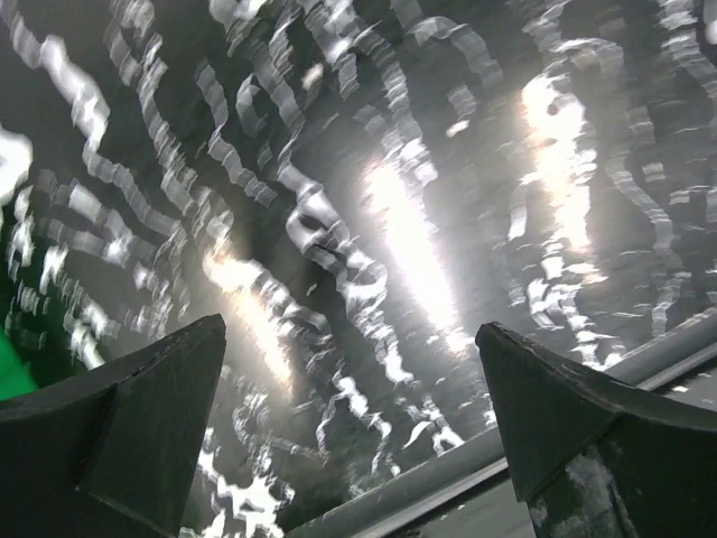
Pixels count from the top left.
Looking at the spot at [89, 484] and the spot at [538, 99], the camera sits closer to the spot at [89, 484].
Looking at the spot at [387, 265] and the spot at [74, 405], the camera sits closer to the spot at [74, 405].
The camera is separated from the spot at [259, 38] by 23.9 cm.
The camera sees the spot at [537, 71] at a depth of 26.3 cm.
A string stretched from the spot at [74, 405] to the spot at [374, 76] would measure 23.1 cm.
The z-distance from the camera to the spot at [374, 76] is 25.1 cm.
